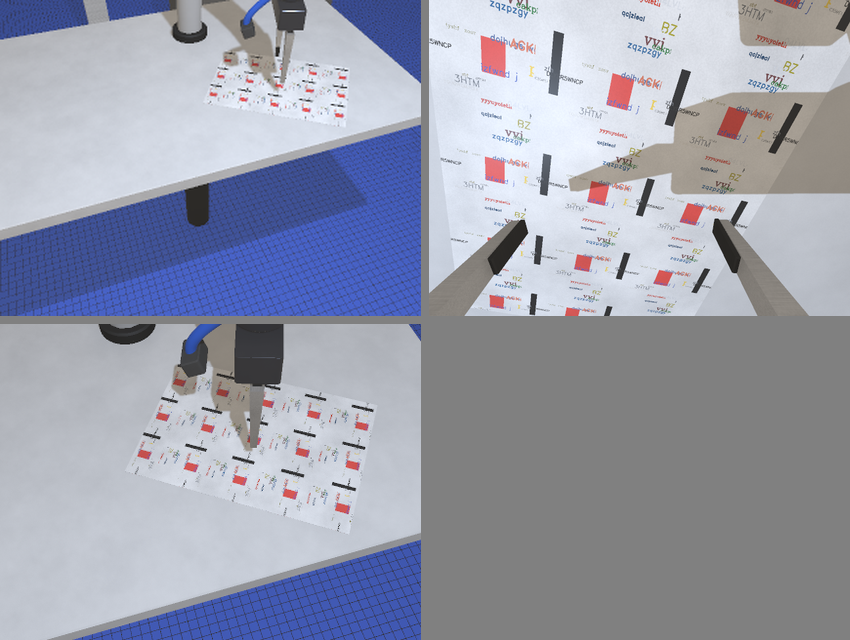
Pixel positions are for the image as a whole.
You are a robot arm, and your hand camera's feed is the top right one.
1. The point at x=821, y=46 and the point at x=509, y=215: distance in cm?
21 centimeters
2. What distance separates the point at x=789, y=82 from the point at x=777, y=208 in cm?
8 centimeters
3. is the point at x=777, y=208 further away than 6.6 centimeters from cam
Yes
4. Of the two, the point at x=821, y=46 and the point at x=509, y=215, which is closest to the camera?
The point at x=821, y=46
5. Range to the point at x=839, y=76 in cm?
10 centimeters
